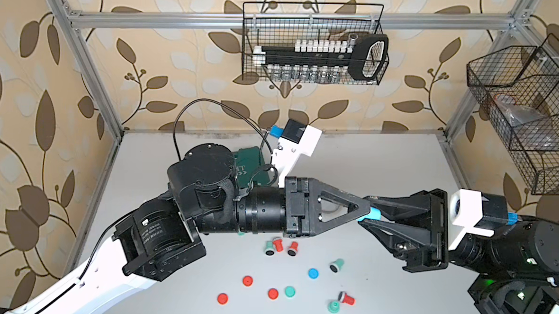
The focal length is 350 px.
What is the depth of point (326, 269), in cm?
91.6
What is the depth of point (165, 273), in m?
0.393
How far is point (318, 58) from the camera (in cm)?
86.1
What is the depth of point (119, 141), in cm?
124.8
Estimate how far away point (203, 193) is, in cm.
35.6
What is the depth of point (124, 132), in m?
1.253
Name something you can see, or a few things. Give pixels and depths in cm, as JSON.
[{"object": "aluminium cage frame", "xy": [511, 22], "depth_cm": 91.9}, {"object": "black white tool in basket", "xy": [365, 58], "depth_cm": 85.3}, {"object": "plastic bag in basket", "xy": [533, 130], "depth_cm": 71.5}]
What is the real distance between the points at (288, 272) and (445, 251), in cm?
55.2
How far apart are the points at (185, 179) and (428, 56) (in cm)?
95.1
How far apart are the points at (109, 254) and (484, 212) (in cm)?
40.8
